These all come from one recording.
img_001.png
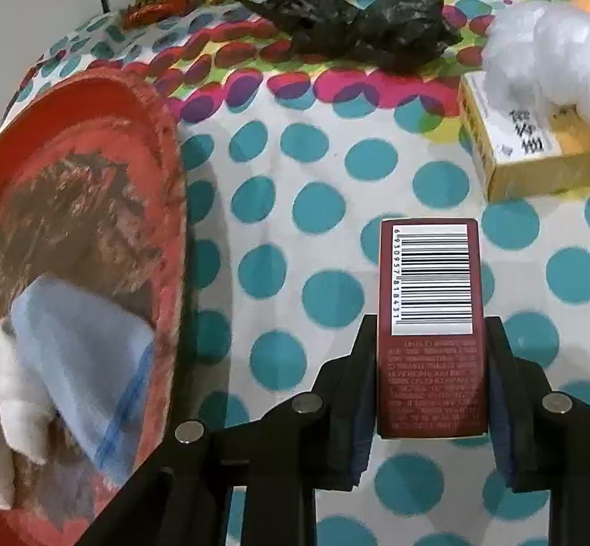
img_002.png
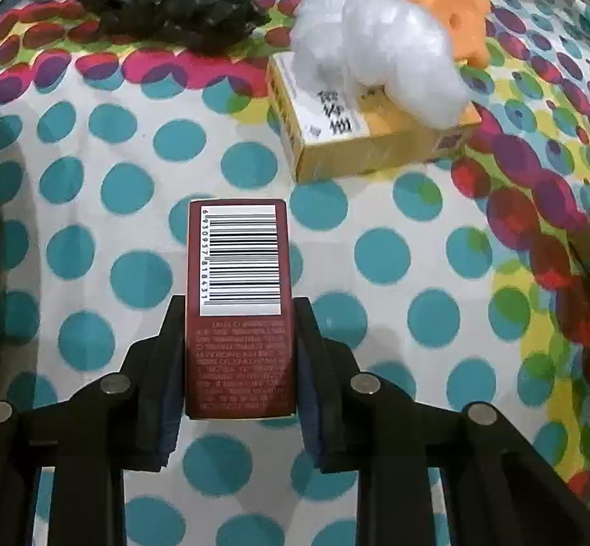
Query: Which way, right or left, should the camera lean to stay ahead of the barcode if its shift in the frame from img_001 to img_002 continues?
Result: Left
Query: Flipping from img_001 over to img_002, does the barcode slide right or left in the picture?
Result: Left
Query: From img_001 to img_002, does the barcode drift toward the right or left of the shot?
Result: Left
